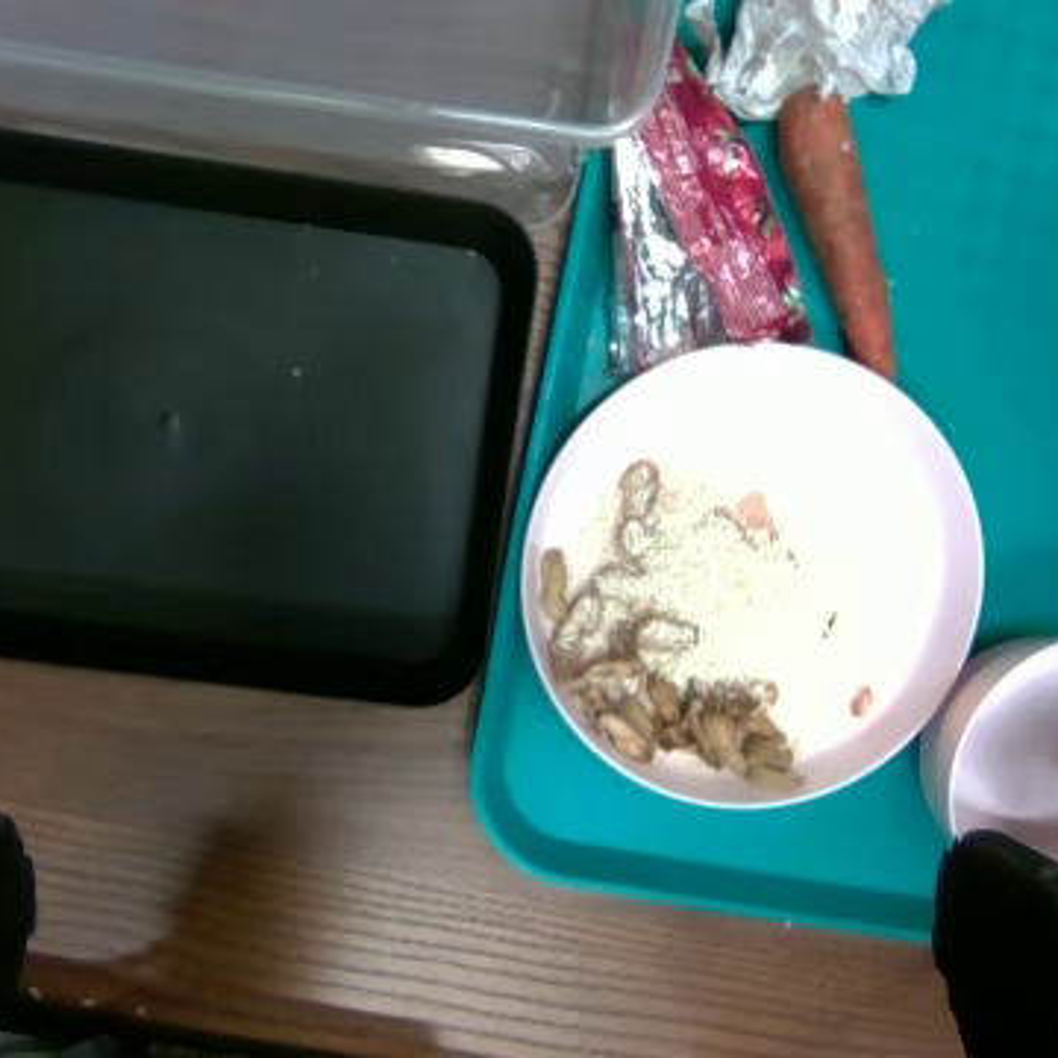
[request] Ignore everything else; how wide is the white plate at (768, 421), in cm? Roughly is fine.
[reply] Close to 19cm.
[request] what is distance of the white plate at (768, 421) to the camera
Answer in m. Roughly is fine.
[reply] About 0.38m.
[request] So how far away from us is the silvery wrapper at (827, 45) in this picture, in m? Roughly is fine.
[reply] It's 0.35m away.
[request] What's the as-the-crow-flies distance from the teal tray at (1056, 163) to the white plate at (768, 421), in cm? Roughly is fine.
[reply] Looks like 16cm.
